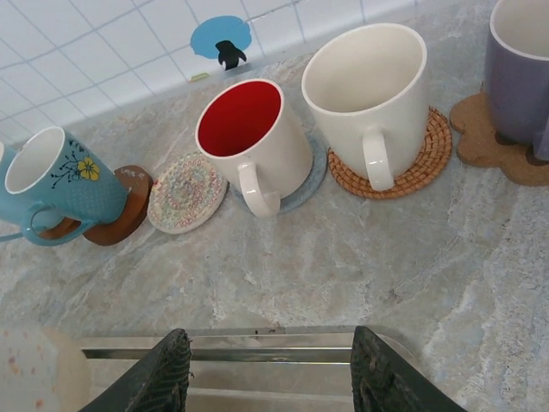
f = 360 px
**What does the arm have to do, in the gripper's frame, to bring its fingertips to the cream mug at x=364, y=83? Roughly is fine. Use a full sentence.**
In gripper coordinates, the offset from the fingertips to the cream mug at x=364, y=83 is 0.08 metres right, 0.05 metres up and 0.23 metres forward.

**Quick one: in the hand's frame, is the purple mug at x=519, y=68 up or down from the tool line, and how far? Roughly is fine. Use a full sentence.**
The gripper's vertical error to the purple mug at x=519, y=68, expressed in its own frame, is 0.06 metres up.

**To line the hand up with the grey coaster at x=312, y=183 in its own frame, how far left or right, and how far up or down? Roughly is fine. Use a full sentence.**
The sideways and vertical offset from the gripper's axis to the grey coaster at x=312, y=183 is 0.04 metres right and 0.04 metres down.

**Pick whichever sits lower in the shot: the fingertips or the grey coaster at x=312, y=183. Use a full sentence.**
The fingertips are lower in the shot.

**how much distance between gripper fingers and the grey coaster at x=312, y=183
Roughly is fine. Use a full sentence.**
The gap between the jaw tips and the grey coaster is about 0.25 metres.

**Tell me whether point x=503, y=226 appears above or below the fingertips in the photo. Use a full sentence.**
In the photo, point x=503, y=226 is above the fingertips.

